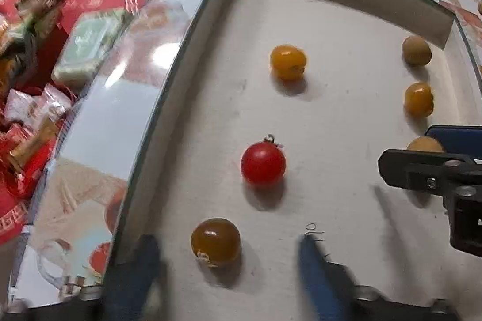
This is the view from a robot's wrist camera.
<question>To approach the yellow cherry tomato at (288, 62) from the side facing the dark brownish-green tomato at (215, 239), do I come in from the left or right, in the camera view?
A: left B: right</question>
<answer>A</answer>
<question>If a divider were set up midway between the dark brownish-green tomato at (215, 239) and the yellow cherry tomato at (288, 62), which compartment would the yellow cherry tomato at (288, 62) end up in, from the camera's view: left or right?
A: right B: left</question>
<answer>A</answer>
<question>Tearing strips off a print of this image starting at its top, which of the red tomato at (261, 161) or the yellow cherry tomato at (288, 62) is torn away first?
A: the yellow cherry tomato B: the red tomato</question>
<answer>A</answer>
